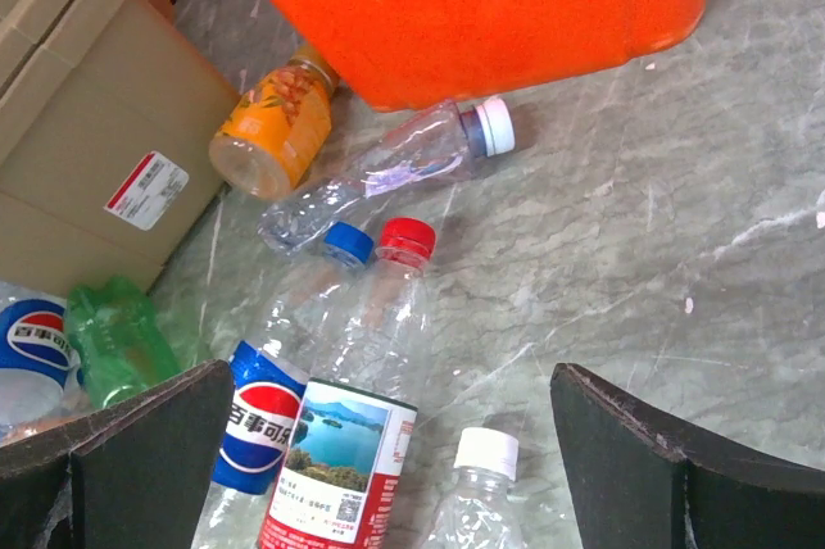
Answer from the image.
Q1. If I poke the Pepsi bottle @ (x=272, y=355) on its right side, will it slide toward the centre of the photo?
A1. no

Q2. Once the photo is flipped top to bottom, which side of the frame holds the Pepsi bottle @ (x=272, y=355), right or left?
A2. left

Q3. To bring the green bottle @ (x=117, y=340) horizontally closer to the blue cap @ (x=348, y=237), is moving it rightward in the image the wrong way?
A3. no

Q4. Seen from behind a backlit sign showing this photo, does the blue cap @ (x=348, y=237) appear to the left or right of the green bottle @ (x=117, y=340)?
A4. left

